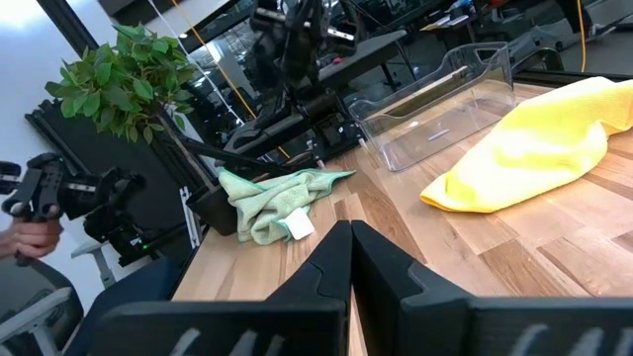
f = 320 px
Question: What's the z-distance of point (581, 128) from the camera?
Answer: 37.5 centimetres

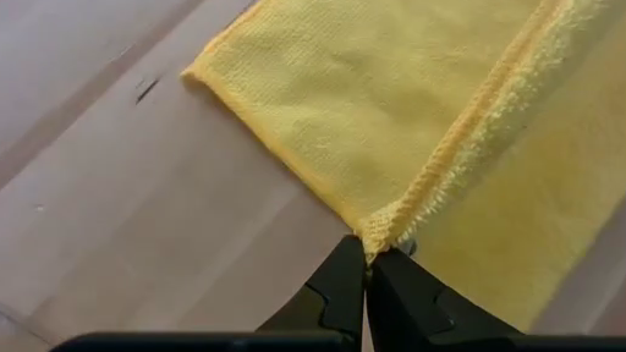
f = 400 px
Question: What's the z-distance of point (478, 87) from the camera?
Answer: 16.1 centimetres

